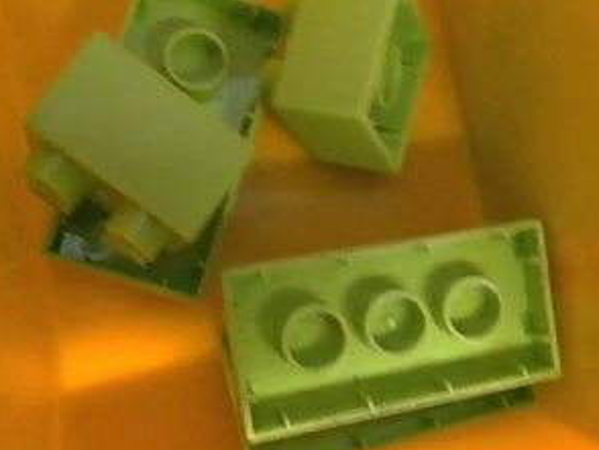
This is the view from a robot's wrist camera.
Operator: Based on this photo, what's the distance between the point at column 489, row 440 and the point at column 263, row 334? In centimetres, please.
Robot: 4.8 cm
Operator: How far is the point at column 33, row 237 from the point at column 520, row 94? In centimetres, please.
Robot: 10.3 cm
Operator: Depth to the point at column 520, row 94, please. In centimetres, please.
Robot: 16.3 cm
Operator: In the actual world, the point at column 241, row 121 is how far from the point at column 276, row 33? In centimetres, please.
Robot: 2.0 cm
Operator: Quick one: depth of the point at column 241, row 121? In centimetres, please.
Robot: 16.2 cm
Operator: What's the depth to the point at column 263, row 334? In centimetres, please.
Robot: 14.7 cm
Operator: Given 8 cm, is the point at column 512, row 121 nearer the camera than that? (Y/N)
Robot: N
